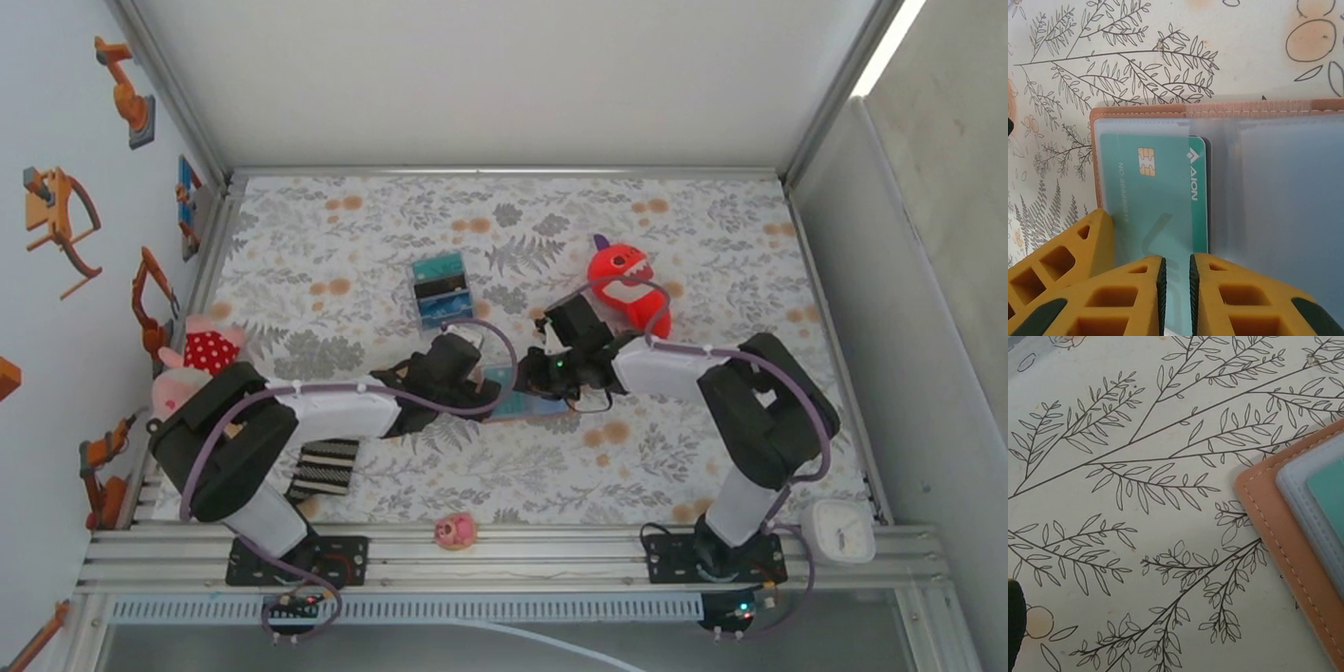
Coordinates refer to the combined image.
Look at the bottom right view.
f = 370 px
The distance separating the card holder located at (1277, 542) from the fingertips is 0.028 m.
